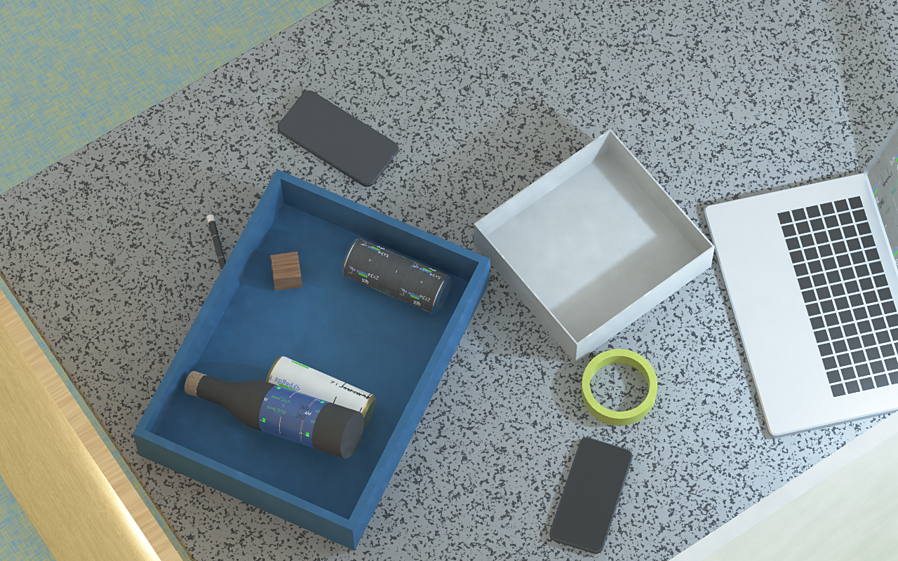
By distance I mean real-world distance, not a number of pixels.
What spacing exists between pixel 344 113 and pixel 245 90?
5.44 inches

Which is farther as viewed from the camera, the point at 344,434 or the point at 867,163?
the point at 867,163

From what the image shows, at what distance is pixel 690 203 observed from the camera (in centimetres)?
387.6

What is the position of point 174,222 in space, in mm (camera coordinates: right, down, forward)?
(-356, -75, 3865)

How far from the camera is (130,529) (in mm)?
3368

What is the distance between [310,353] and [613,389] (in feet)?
1.270

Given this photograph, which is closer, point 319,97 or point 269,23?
point 319,97

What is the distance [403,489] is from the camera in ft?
12.186

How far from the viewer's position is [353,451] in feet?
12.051

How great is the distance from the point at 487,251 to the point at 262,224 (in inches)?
11.43

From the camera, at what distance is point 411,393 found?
12.347 feet

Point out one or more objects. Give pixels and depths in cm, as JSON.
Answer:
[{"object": "pencil", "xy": [216, 240], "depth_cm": 384.5}, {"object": "phone", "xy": [591, 495], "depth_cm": 370.2}]

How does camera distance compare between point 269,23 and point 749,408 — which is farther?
point 269,23

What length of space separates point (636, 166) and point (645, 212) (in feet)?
0.207

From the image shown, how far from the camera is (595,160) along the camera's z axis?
389.8 cm

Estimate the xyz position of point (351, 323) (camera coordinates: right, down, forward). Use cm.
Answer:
(-12.5, 5.5, 380.3)

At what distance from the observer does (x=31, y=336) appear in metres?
3.374

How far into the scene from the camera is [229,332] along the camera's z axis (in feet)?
12.461
